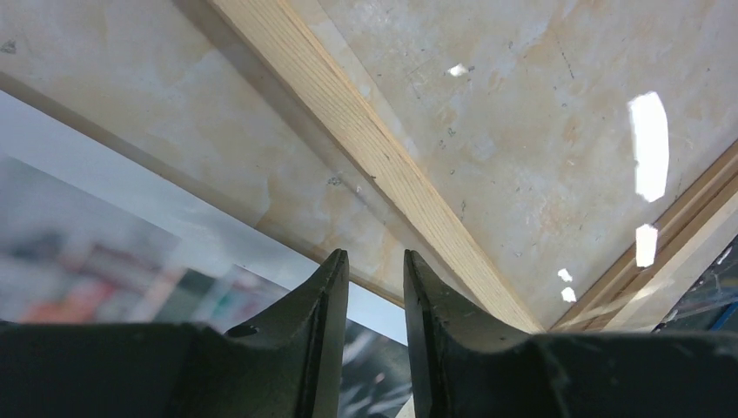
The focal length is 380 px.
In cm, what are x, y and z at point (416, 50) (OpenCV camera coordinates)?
(1.7, -6.6, 15.5)

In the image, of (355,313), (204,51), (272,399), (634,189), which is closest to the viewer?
(272,399)

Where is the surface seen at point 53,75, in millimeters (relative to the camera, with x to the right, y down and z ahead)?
(-100, -41, 115)

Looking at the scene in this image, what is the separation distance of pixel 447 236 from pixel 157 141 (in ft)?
0.42

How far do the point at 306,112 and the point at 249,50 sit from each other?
29mm

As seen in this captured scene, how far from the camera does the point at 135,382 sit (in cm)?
3.0

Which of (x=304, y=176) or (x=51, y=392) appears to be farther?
(x=304, y=176)

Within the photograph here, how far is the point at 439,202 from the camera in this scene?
0.18 m

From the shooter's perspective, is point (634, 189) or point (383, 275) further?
point (634, 189)

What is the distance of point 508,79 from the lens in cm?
17.5

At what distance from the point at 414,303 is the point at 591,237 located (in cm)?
18.2

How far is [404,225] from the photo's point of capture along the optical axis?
0.594 ft

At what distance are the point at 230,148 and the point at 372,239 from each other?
74 mm

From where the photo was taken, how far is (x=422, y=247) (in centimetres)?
18.9

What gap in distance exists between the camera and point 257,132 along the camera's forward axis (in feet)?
0.47

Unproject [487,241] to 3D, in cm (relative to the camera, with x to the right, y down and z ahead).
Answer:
(6.1, 1.8, 20.4)

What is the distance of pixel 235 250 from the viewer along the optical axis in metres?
0.15

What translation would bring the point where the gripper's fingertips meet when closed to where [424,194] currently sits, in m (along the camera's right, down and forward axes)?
(0.022, -0.026, 0.024)

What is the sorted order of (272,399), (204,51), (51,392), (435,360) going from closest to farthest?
(51,392), (272,399), (435,360), (204,51)

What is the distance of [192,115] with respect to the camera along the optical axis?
13.3 cm

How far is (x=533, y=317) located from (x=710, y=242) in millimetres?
174

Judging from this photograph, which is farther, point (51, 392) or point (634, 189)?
point (634, 189)

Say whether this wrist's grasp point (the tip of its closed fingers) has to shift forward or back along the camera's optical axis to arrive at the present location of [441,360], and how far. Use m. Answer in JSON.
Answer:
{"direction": "back", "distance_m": 0.084}

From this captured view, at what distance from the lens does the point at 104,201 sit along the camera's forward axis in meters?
0.13

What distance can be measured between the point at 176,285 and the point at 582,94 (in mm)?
212

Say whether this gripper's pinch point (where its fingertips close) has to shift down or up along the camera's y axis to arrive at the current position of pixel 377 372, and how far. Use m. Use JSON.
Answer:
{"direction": "down", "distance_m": 0.067}

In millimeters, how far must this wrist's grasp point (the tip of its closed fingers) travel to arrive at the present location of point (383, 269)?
37
